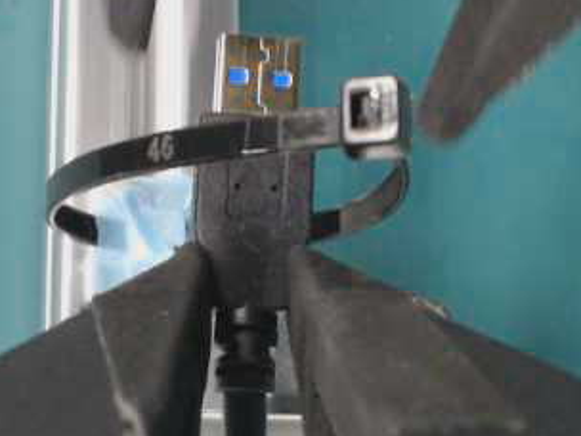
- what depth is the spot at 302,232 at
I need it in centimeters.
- ~16.1 centimeters
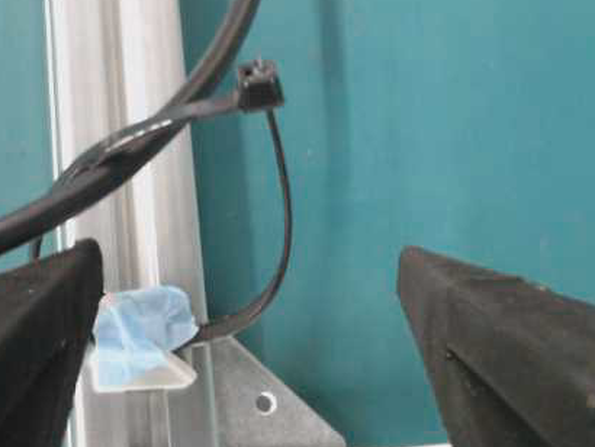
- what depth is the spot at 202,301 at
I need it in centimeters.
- ~20.5 centimeters
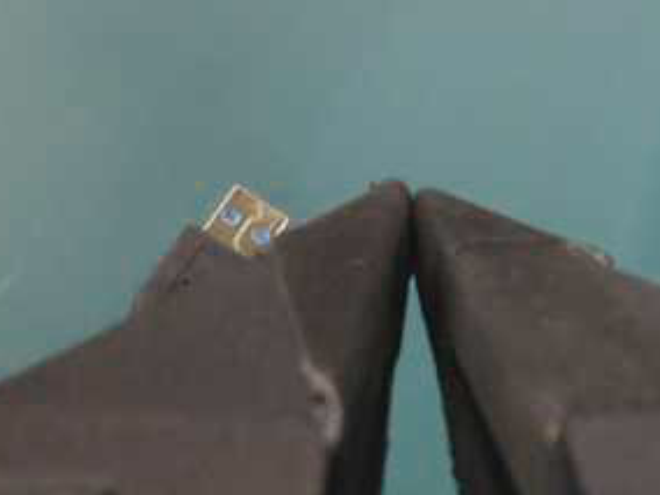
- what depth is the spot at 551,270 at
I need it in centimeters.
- ~10.8 centimeters
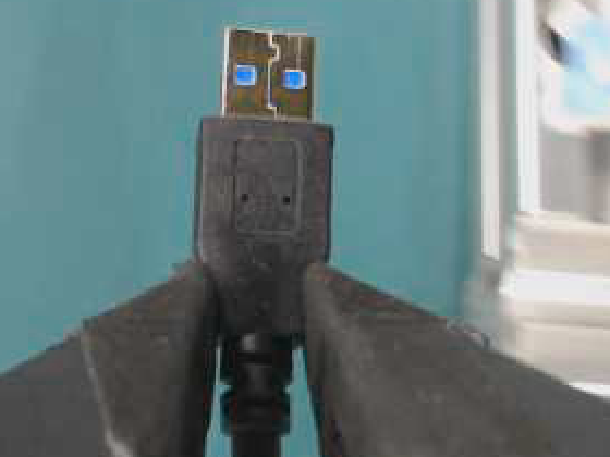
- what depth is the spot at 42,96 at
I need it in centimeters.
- ~26.1 centimeters
